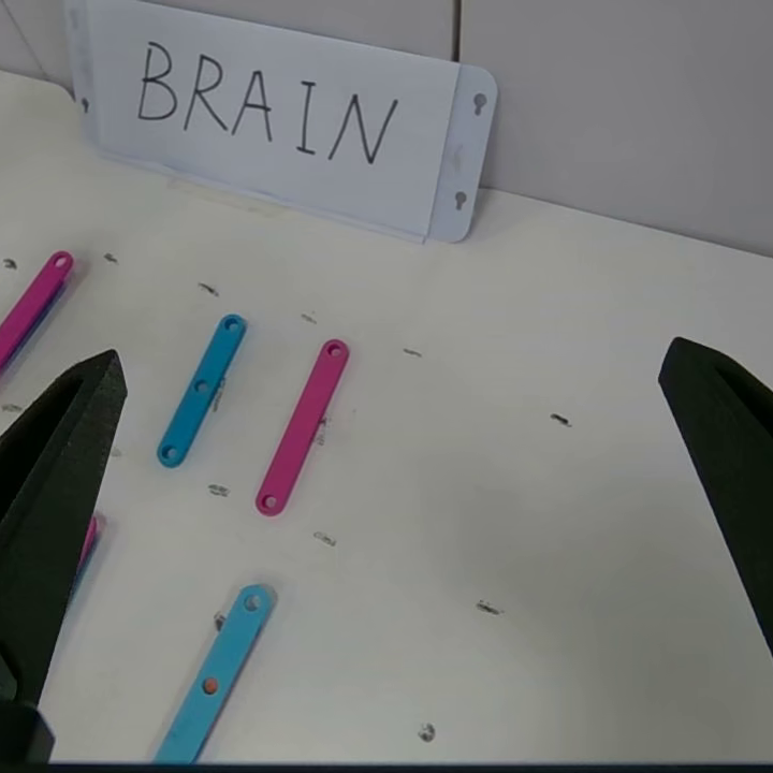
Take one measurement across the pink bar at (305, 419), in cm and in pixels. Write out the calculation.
Physical size ≈ 12.9 cm
Edge pixels: (265, 514), (339, 340)
Size in pixels = √((339 - 265)² + (514 - 340)²) = 189 px
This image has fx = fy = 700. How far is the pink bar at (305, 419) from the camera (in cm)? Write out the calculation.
Distance from the camera = focal length · physical size / size in pixels = 700 · 12.9 / 189 = 47.8 cm
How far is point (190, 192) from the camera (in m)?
0.57
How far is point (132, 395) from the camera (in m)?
0.49
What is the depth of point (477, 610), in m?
0.40
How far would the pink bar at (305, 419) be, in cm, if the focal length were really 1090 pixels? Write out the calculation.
Distance from the camera = focal length · physical size / size in pixels = 1090 · 12.9 / 189 = 74.4 cm
